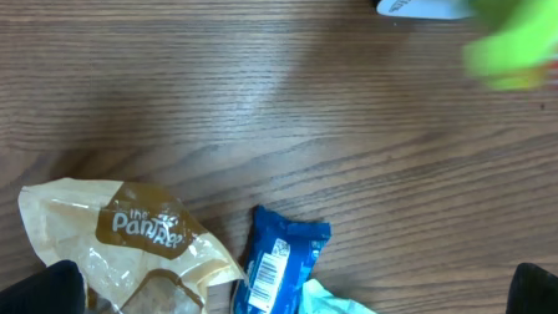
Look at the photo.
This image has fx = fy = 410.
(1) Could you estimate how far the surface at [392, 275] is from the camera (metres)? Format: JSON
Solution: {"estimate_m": 0.337}
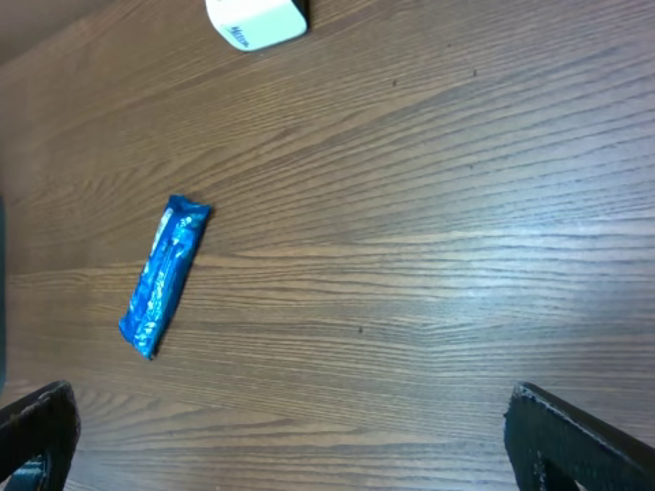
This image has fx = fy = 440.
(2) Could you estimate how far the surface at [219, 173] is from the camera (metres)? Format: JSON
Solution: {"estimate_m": 0.482}
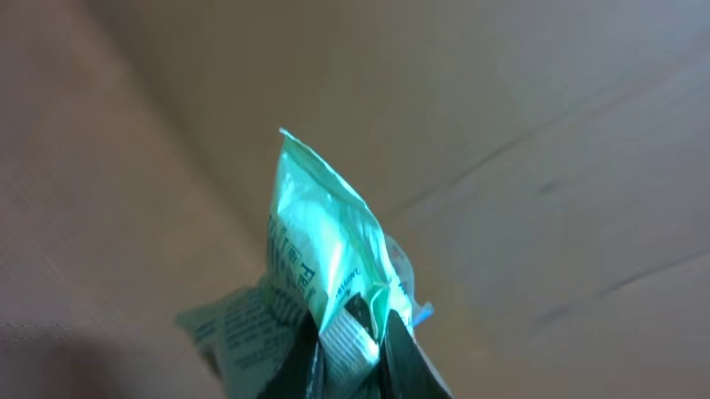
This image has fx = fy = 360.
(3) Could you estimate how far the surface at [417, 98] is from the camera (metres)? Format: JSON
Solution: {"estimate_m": 0.285}
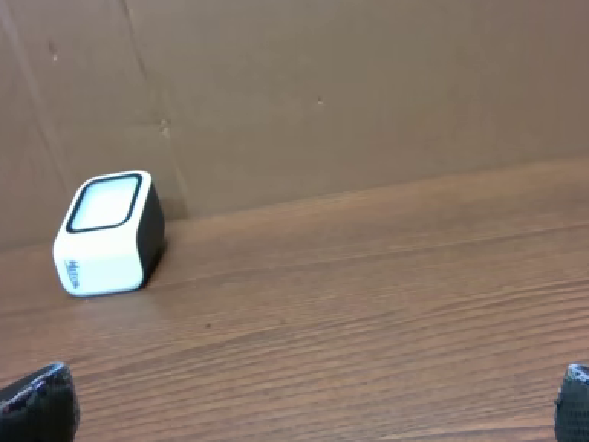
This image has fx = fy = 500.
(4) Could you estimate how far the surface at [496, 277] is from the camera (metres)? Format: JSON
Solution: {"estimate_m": 0.417}
